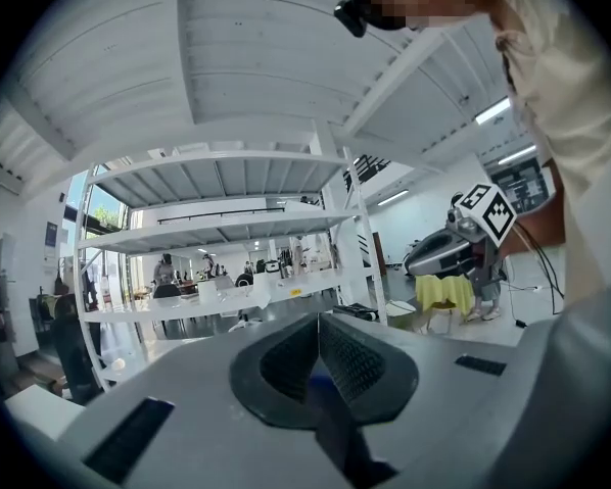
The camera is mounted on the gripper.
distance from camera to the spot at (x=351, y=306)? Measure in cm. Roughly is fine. 115 centimetres
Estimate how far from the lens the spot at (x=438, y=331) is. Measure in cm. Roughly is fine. 146 centimetres
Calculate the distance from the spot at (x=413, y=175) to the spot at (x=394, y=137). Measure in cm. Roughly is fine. 177 centimetres
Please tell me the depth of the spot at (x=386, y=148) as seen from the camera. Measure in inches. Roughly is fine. 82 inches
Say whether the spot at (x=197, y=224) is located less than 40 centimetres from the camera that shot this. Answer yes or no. no
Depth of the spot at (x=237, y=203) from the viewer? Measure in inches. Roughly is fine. 255 inches
